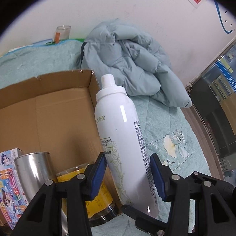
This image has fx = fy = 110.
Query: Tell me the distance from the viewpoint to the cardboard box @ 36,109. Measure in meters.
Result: 0.246 meters
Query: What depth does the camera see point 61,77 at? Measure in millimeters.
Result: 255 millimeters
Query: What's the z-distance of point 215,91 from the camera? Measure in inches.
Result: 58.1 inches
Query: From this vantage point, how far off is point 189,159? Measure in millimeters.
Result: 349 millimeters
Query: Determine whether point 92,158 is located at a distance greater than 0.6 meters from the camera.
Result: no
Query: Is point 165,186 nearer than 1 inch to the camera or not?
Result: no
